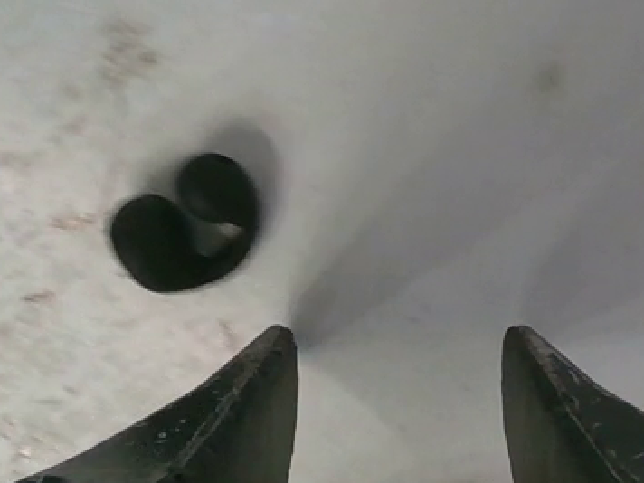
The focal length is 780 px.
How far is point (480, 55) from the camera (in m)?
0.131
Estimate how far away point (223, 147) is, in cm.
13.7
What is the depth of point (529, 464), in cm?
11.4
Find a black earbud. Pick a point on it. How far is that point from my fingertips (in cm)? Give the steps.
Where the fingertips would meet: at (395, 341), depth ≈ 14.9 cm
Black earbud: at (181, 241), depth ≈ 13.9 cm
Ahead = object depth - fingertip depth = 13.9 - 14.9 = -1.0 cm
Right of the fingertips ≈ -3.8 cm
Down from the fingertips ≈ -1.9 cm
Straight-line distance = √(ahead² + right² + down²) = √((-1.0)² + (-3.8)² + (-1.9)²) = 4.4 cm
